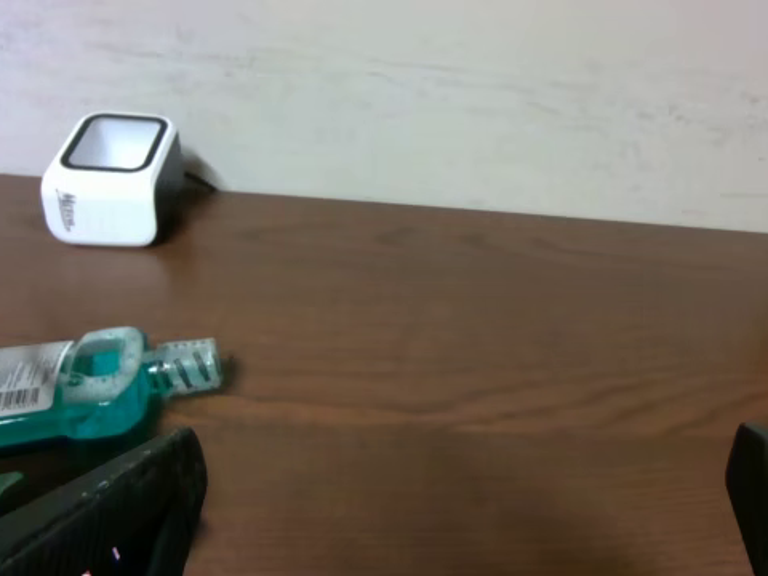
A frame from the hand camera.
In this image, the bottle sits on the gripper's left.
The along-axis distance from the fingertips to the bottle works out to 6 inches.
